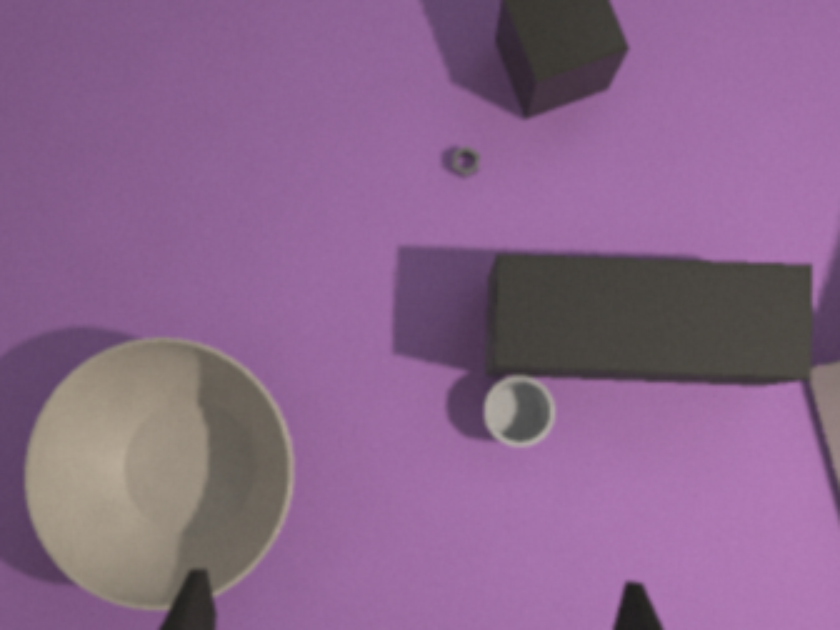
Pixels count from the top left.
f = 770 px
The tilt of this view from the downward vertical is 9°.
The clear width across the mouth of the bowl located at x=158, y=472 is 11 cm.
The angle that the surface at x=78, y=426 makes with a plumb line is 29°.
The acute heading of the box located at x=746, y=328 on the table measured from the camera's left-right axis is 2°.
